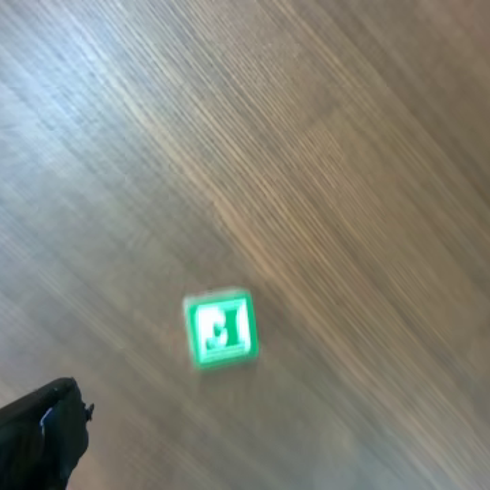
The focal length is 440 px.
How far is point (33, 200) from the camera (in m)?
0.202
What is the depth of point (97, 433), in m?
0.208
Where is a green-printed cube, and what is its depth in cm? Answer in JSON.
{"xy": [219, 312], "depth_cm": 19.7}
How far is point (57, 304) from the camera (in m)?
0.204
